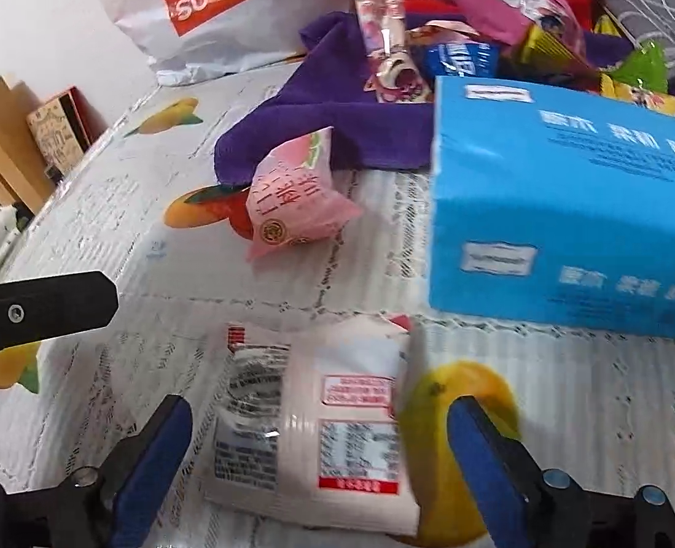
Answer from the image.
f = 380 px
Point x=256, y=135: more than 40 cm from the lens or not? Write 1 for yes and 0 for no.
0
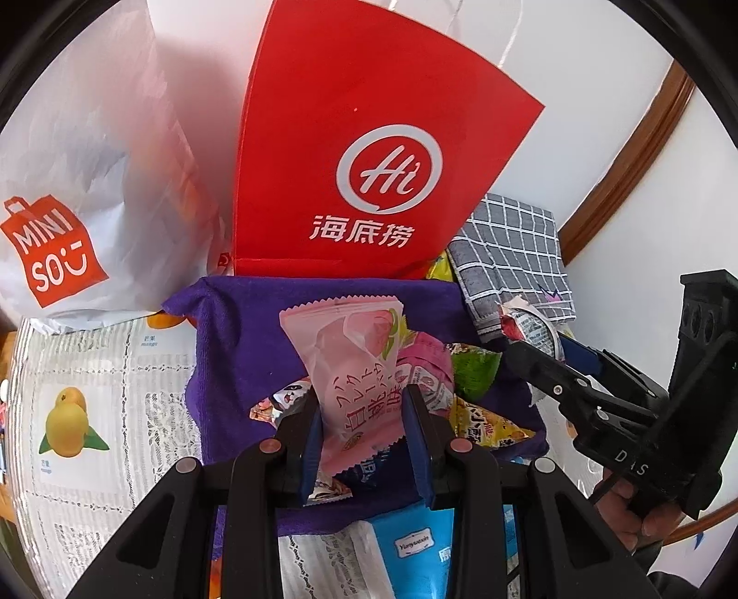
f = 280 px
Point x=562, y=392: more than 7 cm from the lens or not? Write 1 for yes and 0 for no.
1
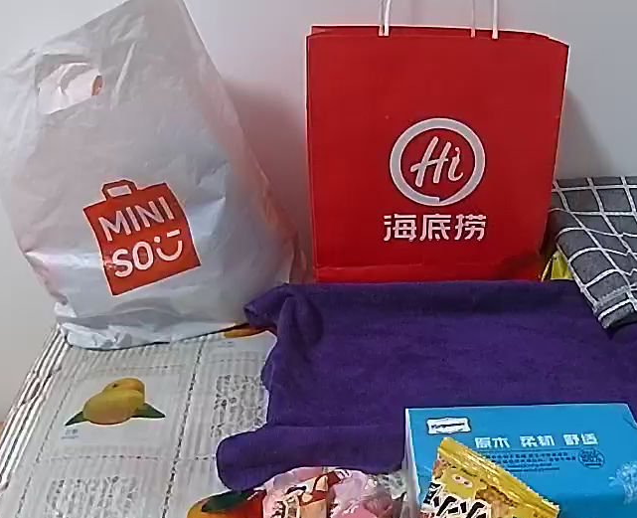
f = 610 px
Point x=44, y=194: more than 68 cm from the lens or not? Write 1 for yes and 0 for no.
0
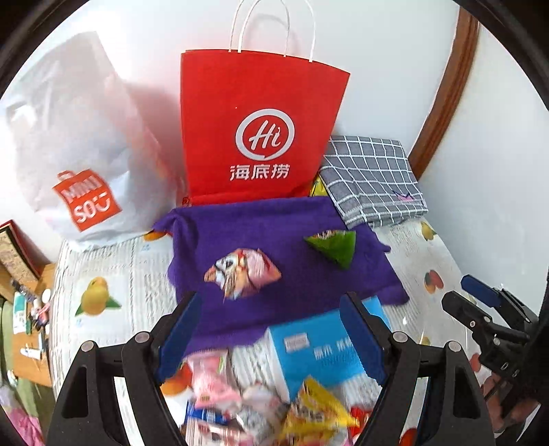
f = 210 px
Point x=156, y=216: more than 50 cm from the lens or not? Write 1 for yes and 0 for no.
0
